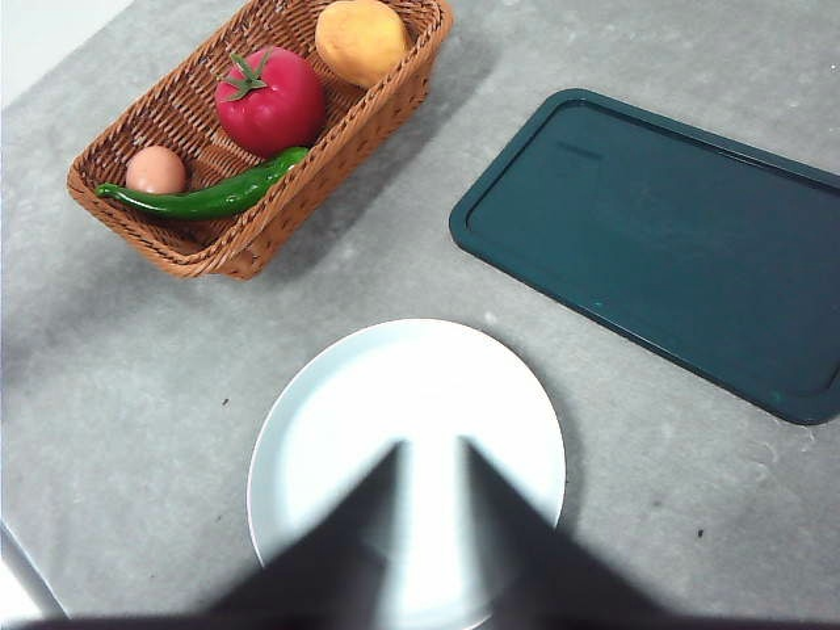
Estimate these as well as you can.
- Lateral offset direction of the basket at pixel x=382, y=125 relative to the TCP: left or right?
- left
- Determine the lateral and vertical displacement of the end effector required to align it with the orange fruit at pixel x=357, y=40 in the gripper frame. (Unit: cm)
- left: 5.6 cm and up: 10.3 cm
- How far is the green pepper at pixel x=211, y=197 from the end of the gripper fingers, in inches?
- 15.2 in
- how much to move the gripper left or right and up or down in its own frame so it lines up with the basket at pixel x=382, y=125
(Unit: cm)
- left: 3.8 cm and up: 4.1 cm
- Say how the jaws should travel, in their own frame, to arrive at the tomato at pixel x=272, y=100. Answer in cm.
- left: 11.6 cm, up: 6.0 cm and forward: 35.9 cm
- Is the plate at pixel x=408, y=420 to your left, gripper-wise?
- yes
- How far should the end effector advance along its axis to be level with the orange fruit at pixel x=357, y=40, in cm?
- 39.5 cm
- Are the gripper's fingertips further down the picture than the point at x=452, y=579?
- no
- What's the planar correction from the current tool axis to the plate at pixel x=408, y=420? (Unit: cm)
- left: 1.4 cm and down: 12.1 cm
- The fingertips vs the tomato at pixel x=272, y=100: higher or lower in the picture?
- lower
